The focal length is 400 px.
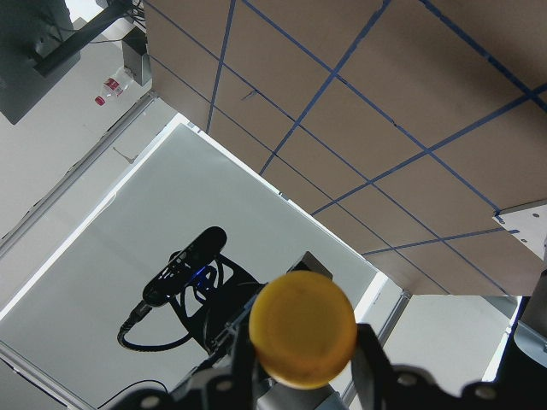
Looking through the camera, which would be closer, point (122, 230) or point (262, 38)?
point (262, 38)

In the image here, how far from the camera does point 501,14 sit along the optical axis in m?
0.491

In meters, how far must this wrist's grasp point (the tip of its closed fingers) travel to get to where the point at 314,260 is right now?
0.135

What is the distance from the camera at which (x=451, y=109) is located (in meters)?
0.666

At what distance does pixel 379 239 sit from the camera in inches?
50.45

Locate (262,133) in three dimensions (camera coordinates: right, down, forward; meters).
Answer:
(-0.036, -0.207, 1.153)

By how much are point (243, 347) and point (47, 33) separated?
1240 mm

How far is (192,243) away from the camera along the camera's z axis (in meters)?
0.348

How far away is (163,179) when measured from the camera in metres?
2.516

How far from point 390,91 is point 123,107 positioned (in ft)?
3.974

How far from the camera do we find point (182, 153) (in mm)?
2568

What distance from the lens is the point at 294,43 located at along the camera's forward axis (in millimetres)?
763

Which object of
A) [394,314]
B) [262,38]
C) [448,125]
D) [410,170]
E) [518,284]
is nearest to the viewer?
[448,125]

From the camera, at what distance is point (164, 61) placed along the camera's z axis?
1.152 metres

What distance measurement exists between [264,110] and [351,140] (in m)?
0.258

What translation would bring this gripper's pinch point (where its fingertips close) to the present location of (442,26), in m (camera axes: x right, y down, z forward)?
(0.220, -0.307, 0.392)

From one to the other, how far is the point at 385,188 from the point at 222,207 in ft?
5.504

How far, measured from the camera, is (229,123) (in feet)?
4.051

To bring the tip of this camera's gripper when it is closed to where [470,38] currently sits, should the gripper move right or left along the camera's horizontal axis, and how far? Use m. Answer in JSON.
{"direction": "right", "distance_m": 0.255}

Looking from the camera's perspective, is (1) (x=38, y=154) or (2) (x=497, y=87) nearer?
(2) (x=497, y=87)

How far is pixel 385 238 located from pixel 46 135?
7.144 ft

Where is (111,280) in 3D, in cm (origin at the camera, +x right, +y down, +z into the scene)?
(-96.8, 44.7, 234.9)

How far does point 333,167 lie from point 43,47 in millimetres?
875

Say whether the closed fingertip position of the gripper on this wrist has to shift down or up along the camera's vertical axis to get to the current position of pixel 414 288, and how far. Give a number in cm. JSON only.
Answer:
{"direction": "down", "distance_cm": 24.6}

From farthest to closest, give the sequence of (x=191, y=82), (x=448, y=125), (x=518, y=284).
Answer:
1. (x=191, y=82)
2. (x=518, y=284)
3. (x=448, y=125)

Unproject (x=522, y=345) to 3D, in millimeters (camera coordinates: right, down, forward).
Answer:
(405, 230, 647)

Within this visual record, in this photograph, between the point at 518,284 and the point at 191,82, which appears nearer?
the point at 518,284
